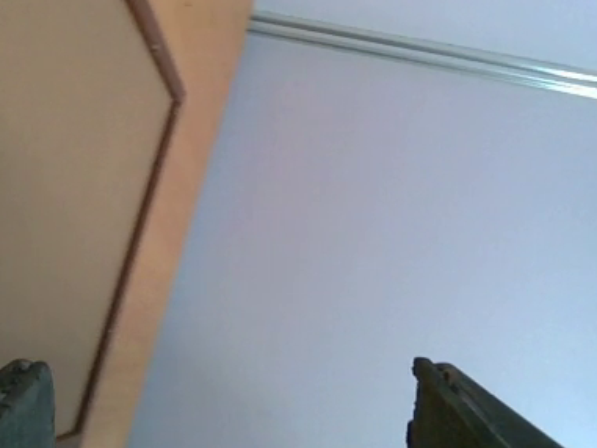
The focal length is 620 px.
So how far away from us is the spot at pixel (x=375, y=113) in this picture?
90.9 centimeters

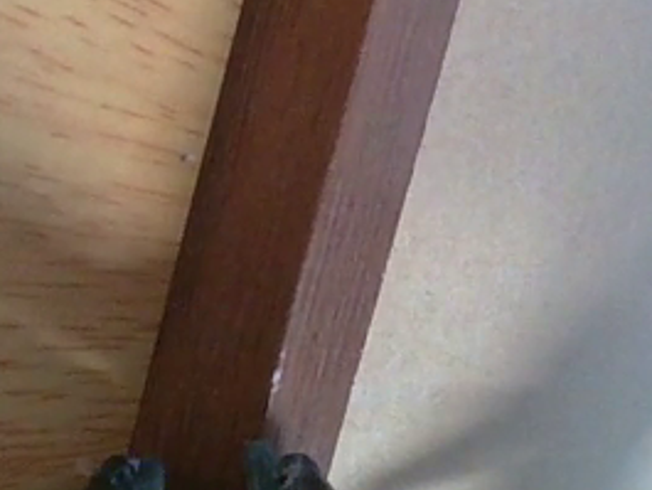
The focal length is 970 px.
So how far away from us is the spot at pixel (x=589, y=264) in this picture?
17.8 centimeters

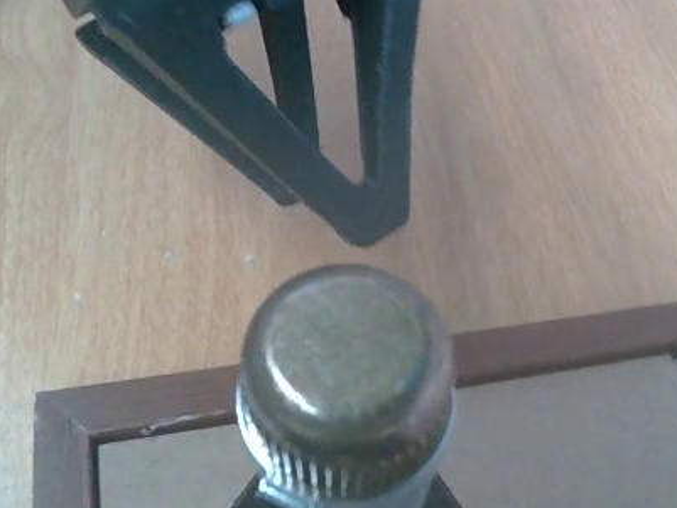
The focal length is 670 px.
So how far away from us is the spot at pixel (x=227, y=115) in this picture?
13.1 centimeters

